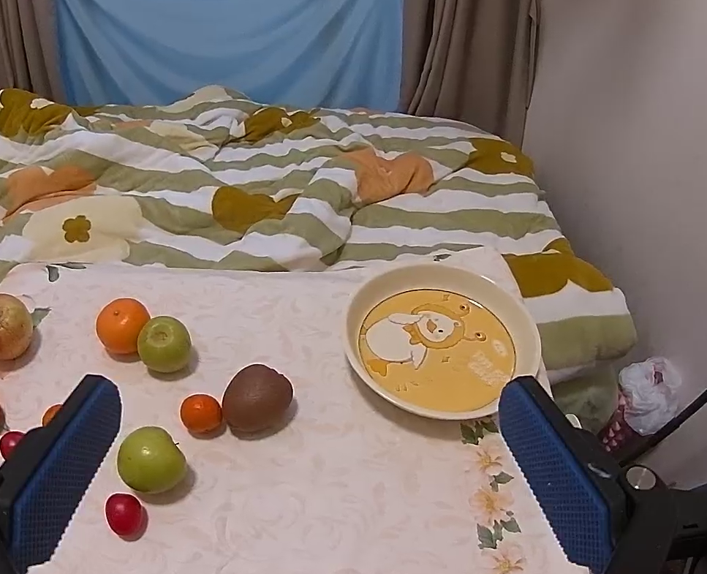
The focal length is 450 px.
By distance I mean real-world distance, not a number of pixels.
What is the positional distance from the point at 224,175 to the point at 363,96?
2.598ft

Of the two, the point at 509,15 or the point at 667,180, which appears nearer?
the point at 667,180

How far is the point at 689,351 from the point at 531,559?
2.150ft

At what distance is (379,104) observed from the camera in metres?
1.624

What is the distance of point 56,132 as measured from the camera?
0.929 metres

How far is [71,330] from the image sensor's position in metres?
0.424

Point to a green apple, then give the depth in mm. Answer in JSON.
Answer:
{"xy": [151, 459], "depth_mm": 293}

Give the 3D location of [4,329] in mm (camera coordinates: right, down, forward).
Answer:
(-348, 50, 350)

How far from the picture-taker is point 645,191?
32.44 inches

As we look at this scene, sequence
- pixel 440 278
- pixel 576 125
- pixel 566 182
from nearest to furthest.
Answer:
pixel 440 278, pixel 576 125, pixel 566 182

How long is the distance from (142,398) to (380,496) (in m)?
0.232

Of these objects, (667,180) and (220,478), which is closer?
(220,478)

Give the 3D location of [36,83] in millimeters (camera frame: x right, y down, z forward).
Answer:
(-1149, -735, 1216)

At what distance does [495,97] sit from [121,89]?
1418 millimetres

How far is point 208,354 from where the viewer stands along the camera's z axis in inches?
16.79

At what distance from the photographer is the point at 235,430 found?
14.49 inches

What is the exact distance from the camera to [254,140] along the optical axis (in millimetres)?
1201

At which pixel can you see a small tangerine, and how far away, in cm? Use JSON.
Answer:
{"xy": [200, 412], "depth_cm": 34.5}

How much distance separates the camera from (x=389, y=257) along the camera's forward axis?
2.772 feet
